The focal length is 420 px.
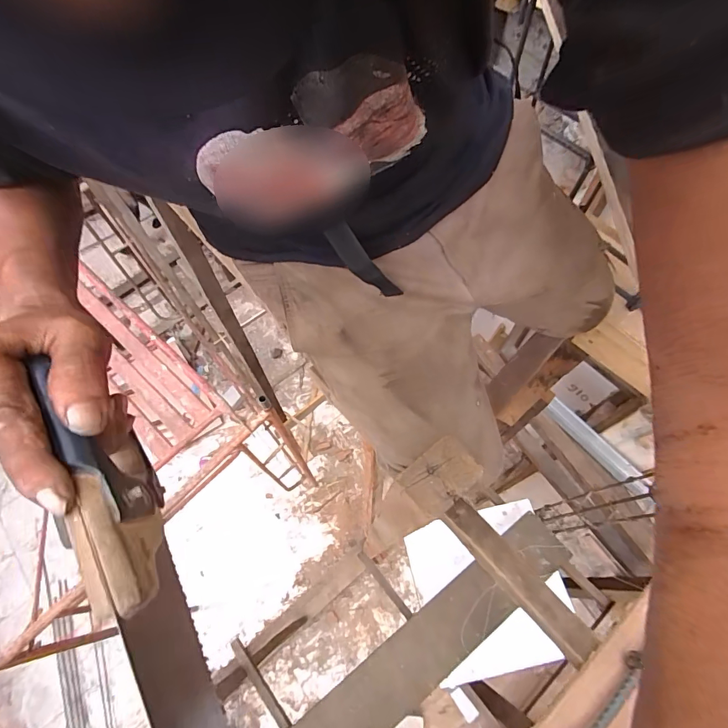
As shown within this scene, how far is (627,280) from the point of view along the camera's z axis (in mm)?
672

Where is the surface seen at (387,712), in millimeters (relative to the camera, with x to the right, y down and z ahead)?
(75, 1099, 1330)

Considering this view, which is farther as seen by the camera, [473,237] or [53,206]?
[473,237]

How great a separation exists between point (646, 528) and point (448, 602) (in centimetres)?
69.4

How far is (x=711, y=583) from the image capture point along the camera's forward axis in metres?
0.078

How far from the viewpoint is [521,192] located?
0.484 metres

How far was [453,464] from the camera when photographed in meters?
0.366

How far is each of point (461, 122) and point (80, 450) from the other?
0.402 m

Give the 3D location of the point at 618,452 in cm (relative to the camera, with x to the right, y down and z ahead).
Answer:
(95.4, 33.0, 157.8)

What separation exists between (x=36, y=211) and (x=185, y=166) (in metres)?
0.180

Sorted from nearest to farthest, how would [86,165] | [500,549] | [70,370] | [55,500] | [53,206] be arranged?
[55,500] → [70,370] → [86,165] → [53,206] → [500,549]

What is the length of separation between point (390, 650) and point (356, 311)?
1329 mm

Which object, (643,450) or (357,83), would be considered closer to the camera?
(357,83)

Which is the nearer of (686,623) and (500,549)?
(686,623)

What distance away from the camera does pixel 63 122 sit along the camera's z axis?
0.702 ft

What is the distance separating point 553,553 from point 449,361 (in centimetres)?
133.0

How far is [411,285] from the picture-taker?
46.0 centimetres

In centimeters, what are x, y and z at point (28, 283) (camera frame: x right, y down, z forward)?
(-22.3, -5.4, 27.5)

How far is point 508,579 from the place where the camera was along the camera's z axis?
535mm

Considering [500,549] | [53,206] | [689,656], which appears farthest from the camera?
[500,549]

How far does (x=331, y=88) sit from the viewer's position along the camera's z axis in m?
0.183

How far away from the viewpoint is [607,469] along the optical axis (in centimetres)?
156.3

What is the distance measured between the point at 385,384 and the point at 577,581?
1.457 m
